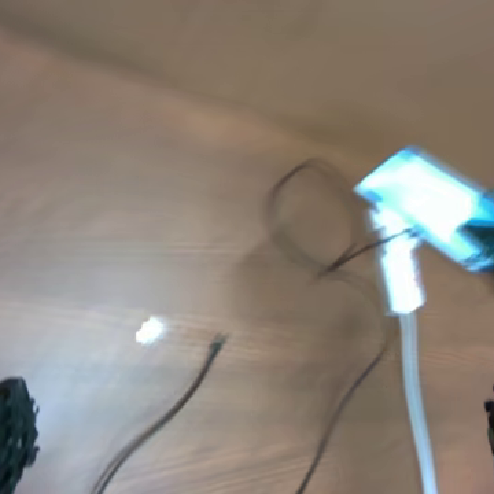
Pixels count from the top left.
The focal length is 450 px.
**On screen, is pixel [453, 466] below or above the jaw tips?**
Below.

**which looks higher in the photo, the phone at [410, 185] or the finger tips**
The phone at [410, 185].

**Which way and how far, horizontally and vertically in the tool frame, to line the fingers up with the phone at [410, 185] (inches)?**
Right by 6.7 inches, down by 3.1 inches.

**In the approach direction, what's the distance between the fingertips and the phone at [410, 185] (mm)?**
Around 391 millimetres.

